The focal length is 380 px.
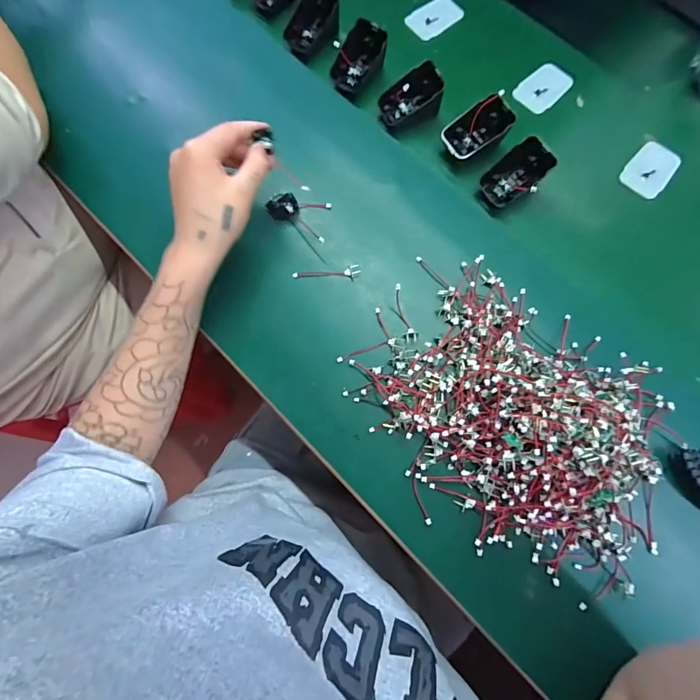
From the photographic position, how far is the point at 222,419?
1.119 metres

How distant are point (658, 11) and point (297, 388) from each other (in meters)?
0.717

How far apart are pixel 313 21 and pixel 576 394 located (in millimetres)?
500

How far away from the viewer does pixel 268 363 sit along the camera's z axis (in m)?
0.374

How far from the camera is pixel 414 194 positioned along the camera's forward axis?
1.336ft

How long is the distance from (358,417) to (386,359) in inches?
2.42

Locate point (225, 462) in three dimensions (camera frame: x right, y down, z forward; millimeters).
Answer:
(-173, 156, 521)

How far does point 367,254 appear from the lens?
0.391m

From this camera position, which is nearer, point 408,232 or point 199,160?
point 199,160

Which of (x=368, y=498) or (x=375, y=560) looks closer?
(x=368, y=498)

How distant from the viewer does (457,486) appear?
339mm

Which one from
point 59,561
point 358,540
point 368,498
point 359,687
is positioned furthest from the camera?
point 358,540

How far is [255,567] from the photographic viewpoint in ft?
0.828

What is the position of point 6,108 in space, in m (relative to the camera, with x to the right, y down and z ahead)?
(-0.299, -0.210, 0.327)

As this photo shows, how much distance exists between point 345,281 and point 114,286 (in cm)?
35.8

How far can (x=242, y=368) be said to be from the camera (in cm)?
37.1

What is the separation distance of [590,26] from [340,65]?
451 millimetres

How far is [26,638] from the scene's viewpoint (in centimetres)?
15.2

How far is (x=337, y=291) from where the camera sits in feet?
1.264

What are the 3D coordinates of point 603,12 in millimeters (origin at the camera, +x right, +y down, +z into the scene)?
(383, -510, 567)

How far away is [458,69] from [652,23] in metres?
0.330

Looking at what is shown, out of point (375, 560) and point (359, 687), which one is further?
point (375, 560)

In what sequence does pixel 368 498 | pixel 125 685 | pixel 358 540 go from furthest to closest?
pixel 358 540, pixel 368 498, pixel 125 685
